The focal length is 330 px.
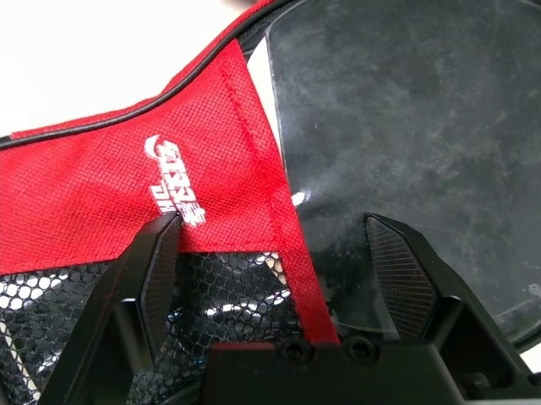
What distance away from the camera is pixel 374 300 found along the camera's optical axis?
0.149m

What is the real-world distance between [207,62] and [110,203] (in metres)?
0.070

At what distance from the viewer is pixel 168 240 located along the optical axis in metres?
0.112

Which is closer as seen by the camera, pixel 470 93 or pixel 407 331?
pixel 407 331

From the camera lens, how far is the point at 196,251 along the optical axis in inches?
5.66

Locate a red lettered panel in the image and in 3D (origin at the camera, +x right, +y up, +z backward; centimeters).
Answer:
(170, 168), at (-3.8, 1.4, -13.3)

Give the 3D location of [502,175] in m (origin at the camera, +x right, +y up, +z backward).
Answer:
(0.106, 0.012, -0.148)

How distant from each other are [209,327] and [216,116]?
3.60 inches

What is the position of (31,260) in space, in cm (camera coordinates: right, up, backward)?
(-9.5, -2.4, -13.4)

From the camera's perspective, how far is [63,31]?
14.2 cm

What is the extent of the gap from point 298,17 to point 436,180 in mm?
94

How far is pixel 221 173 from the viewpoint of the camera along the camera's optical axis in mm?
135

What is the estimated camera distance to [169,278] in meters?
0.111

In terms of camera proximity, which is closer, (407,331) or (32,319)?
(407,331)

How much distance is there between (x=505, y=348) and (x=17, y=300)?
173 millimetres

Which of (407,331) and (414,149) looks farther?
(414,149)

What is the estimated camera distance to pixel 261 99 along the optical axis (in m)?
0.145

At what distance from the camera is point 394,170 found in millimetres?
147
